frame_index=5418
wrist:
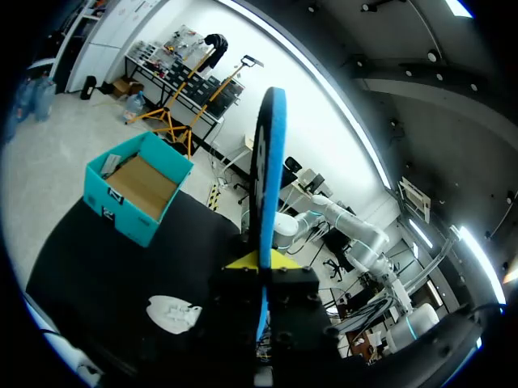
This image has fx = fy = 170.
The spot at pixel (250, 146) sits 2.79 m from the camera.
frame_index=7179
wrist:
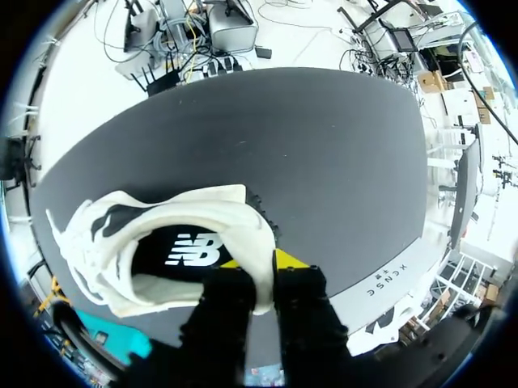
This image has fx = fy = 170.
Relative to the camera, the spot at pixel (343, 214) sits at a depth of 0.24 m.
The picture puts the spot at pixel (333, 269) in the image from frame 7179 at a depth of 0.26 m.
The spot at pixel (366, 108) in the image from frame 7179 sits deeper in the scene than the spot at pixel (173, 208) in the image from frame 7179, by 0.12 m.
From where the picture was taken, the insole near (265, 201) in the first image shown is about 0.08 m away.
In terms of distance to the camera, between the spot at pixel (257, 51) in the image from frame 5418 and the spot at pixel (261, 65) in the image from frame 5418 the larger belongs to the spot at pixel (257, 51) in the image from frame 5418.
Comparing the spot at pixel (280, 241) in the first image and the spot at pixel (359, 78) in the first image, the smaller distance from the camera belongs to the spot at pixel (280, 241) in the first image.
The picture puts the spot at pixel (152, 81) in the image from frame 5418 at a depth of 2.46 m.
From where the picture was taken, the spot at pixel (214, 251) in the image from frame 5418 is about 0.67 m away.
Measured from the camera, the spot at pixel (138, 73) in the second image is 0.57 m away.
